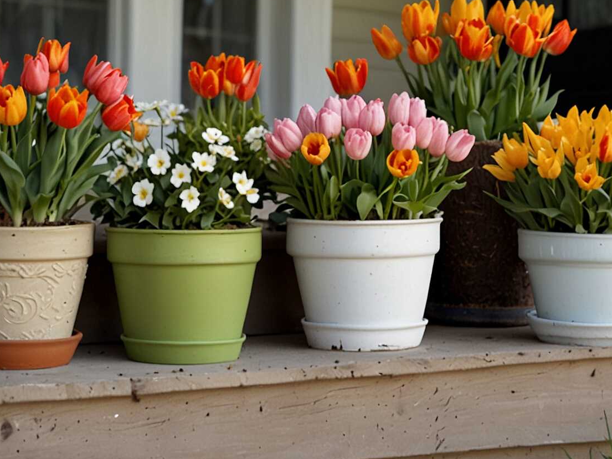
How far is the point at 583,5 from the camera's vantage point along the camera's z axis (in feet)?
11.4

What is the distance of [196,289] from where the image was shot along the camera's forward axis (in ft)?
5.48

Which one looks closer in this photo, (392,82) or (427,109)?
(427,109)

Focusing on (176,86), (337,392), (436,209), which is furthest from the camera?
(176,86)

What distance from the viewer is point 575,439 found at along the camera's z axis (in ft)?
6.09

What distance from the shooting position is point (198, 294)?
5.49 ft

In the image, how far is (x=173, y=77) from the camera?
339 cm

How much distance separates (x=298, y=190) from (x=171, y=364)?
0.38 m

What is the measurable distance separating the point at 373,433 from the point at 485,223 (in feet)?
1.86

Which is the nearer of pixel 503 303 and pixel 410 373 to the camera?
pixel 410 373

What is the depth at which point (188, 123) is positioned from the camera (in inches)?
72.7

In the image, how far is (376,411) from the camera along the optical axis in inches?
67.2

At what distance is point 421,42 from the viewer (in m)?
2.06

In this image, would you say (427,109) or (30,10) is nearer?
(427,109)

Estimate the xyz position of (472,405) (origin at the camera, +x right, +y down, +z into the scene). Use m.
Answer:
(0.29, 0.30, 1.78)

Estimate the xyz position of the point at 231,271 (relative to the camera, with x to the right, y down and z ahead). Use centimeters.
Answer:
(-12, 7, 170)

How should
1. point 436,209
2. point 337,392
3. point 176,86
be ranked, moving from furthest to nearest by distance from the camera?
point 176,86 → point 436,209 → point 337,392

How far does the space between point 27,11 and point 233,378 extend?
2.28 m

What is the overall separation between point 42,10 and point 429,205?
2.14 meters

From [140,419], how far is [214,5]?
2324 mm

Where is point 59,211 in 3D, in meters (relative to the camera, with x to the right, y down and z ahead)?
(-0.41, -0.03, 1.68)

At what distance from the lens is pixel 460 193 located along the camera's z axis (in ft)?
6.82

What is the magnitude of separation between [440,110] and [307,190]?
46cm
